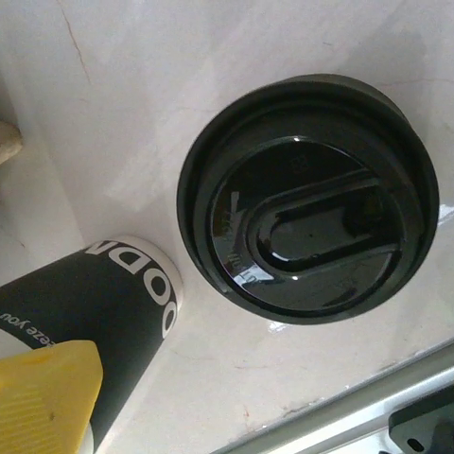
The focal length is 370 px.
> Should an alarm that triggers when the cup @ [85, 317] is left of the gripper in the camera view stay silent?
no
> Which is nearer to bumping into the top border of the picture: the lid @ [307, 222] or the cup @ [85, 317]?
the lid
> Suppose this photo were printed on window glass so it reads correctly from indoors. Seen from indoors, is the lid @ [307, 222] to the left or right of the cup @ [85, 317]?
right
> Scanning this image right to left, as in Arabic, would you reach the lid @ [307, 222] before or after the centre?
before
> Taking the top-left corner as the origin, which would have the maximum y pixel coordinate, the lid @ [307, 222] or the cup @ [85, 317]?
the cup
